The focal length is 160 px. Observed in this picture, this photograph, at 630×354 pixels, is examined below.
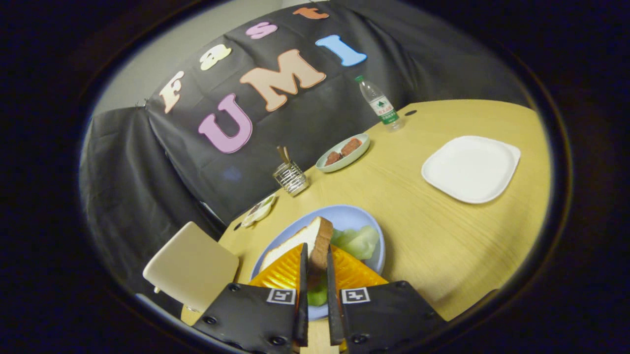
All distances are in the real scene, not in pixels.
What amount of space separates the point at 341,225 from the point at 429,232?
0.397ft

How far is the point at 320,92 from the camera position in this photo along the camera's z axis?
0.681m

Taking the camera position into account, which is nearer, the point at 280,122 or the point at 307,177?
the point at 307,177

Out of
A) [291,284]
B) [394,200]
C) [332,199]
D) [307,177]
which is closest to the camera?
[291,284]

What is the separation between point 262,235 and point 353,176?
0.922 feet

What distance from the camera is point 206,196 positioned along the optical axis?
0.840 meters

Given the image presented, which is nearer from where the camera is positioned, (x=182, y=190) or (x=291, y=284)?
(x=291, y=284)

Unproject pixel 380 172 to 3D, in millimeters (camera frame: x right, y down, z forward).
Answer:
(126, -25, 313)

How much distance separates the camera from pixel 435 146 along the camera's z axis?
263 mm

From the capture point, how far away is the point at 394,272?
4.74 inches

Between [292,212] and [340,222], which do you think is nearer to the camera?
[340,222]

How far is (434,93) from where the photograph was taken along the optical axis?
2.042 ft

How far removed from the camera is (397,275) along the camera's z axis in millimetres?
115

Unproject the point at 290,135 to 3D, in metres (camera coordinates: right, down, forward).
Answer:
(-0.142, -0.272, 0.758)

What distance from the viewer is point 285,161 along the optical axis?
0.476 m

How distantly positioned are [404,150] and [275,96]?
0.681 m

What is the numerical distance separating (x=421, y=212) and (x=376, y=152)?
11.73 inches

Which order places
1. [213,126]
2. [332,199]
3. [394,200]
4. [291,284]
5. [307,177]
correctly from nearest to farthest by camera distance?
1. [291,284]
2. [394,200]
3. [332,199]
4. [307,177]
5. [213,126]

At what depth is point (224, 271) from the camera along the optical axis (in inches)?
9.20

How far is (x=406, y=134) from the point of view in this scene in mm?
408

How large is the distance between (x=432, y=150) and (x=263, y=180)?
0.779 m

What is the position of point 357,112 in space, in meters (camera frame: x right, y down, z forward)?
(0.195, -0.410, 0.724)

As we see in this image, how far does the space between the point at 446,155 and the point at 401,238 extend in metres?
0.180
